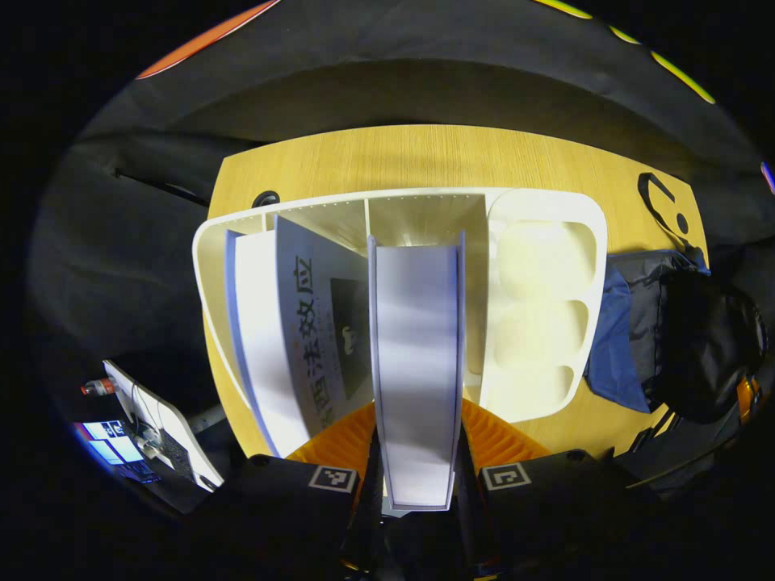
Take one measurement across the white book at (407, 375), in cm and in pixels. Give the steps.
Actual span ≈ 3.8 cm
Endpoints: (372, 375), (462, 375)
Apparent span = 462 - 372 = 90 px
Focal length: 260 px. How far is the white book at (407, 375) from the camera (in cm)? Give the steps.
Distance from the camera = focal length * actual span / apparent span = 260 * 3.8 / 90 = 11.0 cm
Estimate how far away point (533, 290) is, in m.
0.17
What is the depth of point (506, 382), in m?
0.19
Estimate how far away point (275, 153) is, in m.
0.32
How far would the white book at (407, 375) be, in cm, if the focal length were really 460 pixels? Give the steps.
Distance from the camera = focal length * actual span / apparent span = 460 * 3.8 / 90 = 19.4 cm
